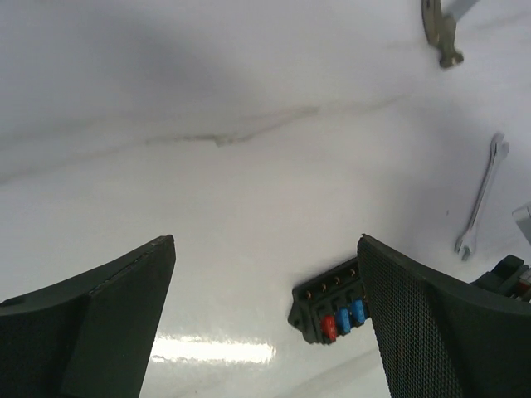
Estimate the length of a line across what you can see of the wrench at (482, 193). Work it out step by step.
Actual size ≈ 16.0 cm
Edges: (461, 258), (503, 134)
Size in pixels = √((503 - 461)² + (258 - 134)²) = 131 px
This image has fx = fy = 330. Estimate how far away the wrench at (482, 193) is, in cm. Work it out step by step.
Depth = focal length × actual size / size in pixels = 330 × 16.0 / 131 = 40.3 cm
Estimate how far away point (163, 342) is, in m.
0.233
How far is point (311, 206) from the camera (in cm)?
27.9
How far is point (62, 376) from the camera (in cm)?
6.9
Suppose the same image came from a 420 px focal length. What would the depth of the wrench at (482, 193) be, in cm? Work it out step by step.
Depth = focal length × actual size / size in pixels = 420 × 16.0 / 131 = 51.3 cm
